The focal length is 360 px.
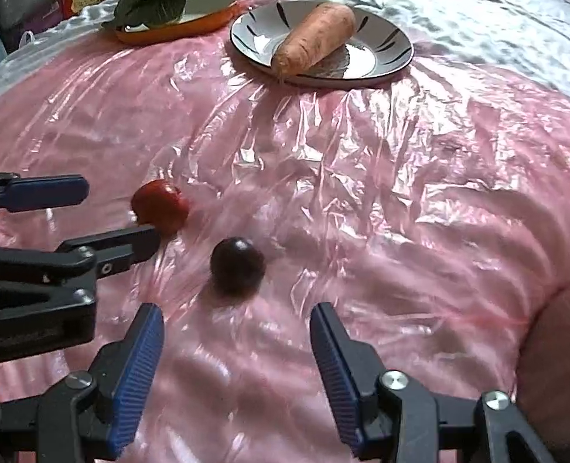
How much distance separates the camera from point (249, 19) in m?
0.361

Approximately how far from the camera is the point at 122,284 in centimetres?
18.0

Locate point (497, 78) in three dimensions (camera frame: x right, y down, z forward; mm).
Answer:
(226, -152, 301)

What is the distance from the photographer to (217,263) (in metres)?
0.181

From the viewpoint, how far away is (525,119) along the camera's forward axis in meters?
0.261

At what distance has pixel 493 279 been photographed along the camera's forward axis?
186mm

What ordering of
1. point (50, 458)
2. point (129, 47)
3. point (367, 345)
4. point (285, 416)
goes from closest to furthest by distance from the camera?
point (50, 458)
point (367, 345)
point (285, 416)
point (129, 47)

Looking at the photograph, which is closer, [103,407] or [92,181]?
[103,407]

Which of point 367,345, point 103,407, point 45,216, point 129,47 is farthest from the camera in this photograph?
point 129,47

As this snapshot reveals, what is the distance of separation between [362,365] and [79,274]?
0.101 meters

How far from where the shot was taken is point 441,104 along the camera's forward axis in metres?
0.269

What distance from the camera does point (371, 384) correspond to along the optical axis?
0.080 m

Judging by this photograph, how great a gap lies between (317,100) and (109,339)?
0.736 feet

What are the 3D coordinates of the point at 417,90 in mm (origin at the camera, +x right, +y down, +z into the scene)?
(118, -119, 281)

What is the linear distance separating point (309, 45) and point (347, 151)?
116 mm

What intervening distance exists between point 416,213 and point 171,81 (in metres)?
0.223

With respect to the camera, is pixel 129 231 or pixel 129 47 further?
pixel 129 47

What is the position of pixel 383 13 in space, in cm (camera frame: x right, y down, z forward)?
(13.5, -27.4, 38.8)

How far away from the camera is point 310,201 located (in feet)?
0.692

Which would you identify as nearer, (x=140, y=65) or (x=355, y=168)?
(x=355, y=168)

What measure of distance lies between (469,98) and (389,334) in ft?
0.753

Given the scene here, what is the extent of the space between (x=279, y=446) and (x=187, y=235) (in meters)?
0.126

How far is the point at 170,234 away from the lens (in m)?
0.203
